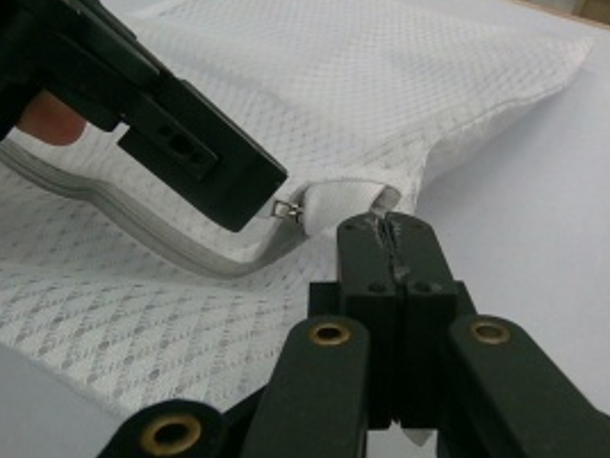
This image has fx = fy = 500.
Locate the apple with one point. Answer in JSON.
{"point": null}
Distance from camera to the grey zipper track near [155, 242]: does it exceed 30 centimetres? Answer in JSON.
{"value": false}
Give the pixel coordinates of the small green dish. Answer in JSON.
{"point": null}
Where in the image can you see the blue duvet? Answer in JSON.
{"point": null}
